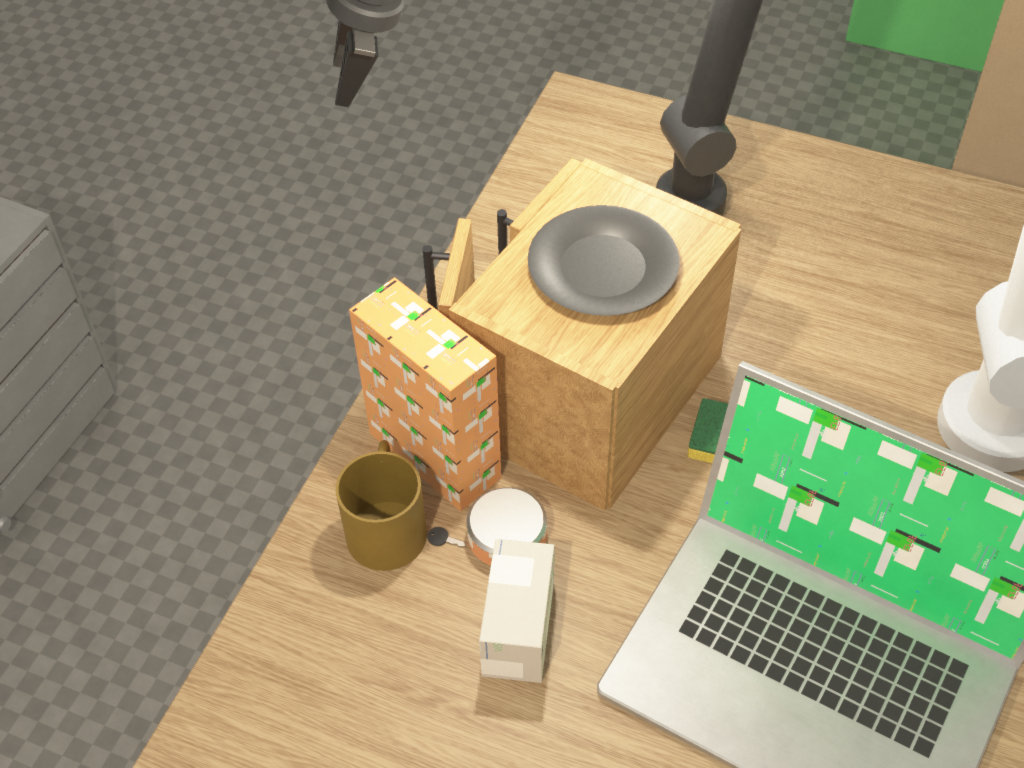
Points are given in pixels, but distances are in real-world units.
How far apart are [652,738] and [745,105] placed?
7.114 ft

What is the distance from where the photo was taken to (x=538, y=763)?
1310 mm

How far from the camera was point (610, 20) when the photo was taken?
341.4 cm

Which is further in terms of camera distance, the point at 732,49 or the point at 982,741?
the point at 732,49

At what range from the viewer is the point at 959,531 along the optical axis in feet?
4.25

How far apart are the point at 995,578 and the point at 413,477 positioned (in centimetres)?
58.1

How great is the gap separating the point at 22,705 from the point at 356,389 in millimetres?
840

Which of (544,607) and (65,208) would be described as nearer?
(544,607)

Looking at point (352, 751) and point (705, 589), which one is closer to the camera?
point (352, 751)

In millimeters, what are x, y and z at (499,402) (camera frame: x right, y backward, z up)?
(-13, -1456, -20)

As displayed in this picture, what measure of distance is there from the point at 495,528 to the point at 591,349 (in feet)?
0.73

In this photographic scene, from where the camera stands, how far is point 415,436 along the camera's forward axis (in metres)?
1.46

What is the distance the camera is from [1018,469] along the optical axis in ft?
4.93

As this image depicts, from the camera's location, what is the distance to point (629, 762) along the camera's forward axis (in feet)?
4.29

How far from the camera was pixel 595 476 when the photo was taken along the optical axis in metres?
1.45

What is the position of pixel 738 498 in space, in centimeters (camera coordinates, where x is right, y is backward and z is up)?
(23.4, -141.9, -11.8)

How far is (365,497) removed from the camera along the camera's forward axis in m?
1.47
